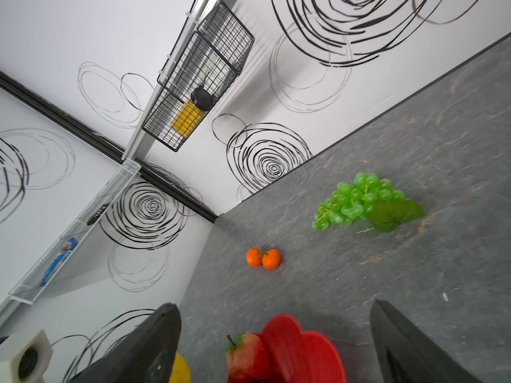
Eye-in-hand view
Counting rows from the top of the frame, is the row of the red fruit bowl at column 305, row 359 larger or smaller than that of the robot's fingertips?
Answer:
Larger.
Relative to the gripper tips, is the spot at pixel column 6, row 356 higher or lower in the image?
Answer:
Lower.
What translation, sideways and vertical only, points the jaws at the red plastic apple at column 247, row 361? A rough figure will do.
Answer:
Left: 3 cm, then down: 25 cm.
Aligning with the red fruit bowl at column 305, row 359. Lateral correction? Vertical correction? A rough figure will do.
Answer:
Right: 5 cm, then down: 24 cm.
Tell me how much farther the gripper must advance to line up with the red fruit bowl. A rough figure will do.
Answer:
10 cm.
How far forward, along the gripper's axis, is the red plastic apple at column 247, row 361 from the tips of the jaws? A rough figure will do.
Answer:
11 cm.
